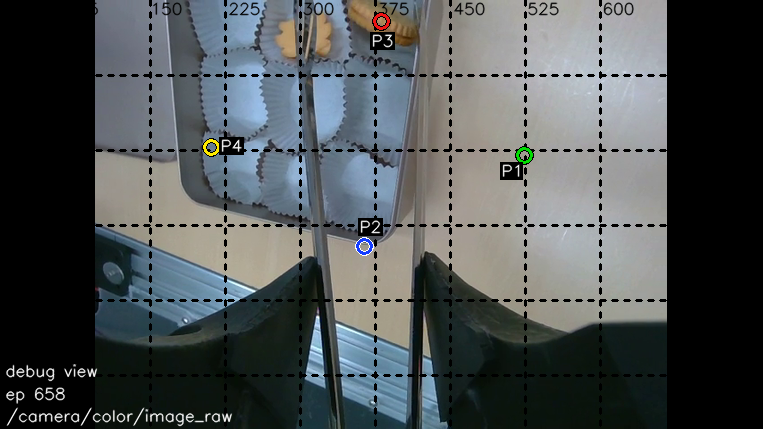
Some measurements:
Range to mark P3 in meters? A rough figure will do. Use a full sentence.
The camera is separated from mark P3 by 0.22 m.

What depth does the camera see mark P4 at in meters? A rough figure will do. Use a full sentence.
The distance from the camera to mark P4 comes out to 0.31 m.

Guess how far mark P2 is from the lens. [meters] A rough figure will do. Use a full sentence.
As far as I can tell, mark P2 is 0.32 m from the camera.

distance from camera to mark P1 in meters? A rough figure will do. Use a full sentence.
Measured from the camera, mark P1 is 0.26 m away.

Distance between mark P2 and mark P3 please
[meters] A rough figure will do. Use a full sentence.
The estimated distance from mark P3 to mark P2 is 0.18 m.

